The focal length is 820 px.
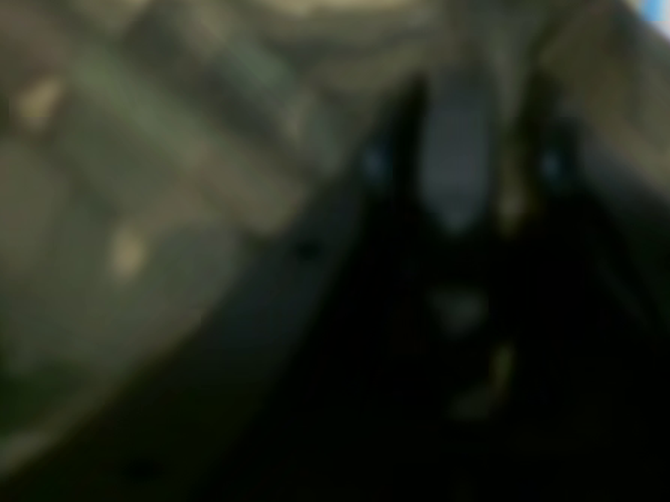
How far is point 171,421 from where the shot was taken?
67mm

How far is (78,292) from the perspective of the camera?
0.481 ft

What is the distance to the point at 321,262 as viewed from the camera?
0.085 m

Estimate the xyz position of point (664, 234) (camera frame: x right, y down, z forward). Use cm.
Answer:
(3.5, -0.2, 8.2)

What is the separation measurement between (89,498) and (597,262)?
0.178ft

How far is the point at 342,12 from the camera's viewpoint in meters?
0.144

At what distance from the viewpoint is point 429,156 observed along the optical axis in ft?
0.332

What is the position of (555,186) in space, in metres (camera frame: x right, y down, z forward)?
(0.027, -0.008, 0.098)

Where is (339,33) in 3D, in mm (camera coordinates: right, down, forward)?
(1, -38, 144)

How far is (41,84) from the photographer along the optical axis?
0.465 ft

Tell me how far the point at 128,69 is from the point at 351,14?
38mm

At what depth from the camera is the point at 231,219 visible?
142 mm

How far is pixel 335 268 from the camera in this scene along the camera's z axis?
0.276 feet

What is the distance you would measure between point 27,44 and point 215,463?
0.101 metres

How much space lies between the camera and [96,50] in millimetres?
141
